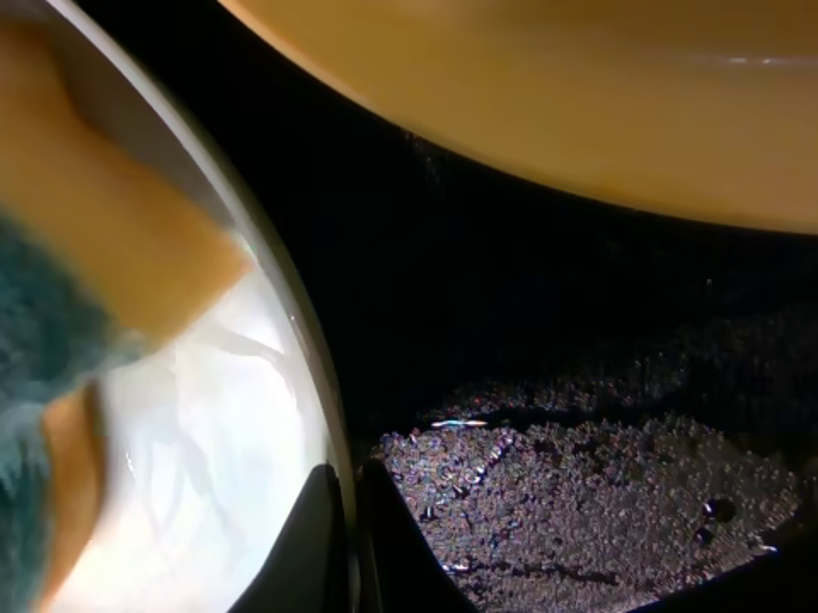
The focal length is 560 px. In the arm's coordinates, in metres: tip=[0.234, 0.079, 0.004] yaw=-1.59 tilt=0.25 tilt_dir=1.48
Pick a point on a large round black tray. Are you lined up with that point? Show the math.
Large round black tray: pixel (612, 494)
Going straight down, the gripper lands at: (356, 444)
Error right in the picture ≈ 0.047 m
Error up in the picture ≈ 0.001 m
Picture right, in the arm's axes = (cos(yaw), sin(yaw)) = (cos(-1.59), sin(-1.59)) = (-0.019, -1.000)
Picture up, in the arm's axes = (-sin(yaw), cos(yaw)) = (1.000, -0.019)
Move = error right × picture right + error up × picture up = 0.047 × (-0.019, -1.000) + 0.001 × (1.000, -0.019) = (0.000, -0.047) m
New position = tip + move = (0.234, 0.079) + (0.000, -0.047) = (0.234, 0.032) m
Length of the move = √(0.000² + (-0.047)²) = 0.047 m
Lined up (within 0.02 m)? 0.047 ≥ 0.02, so no
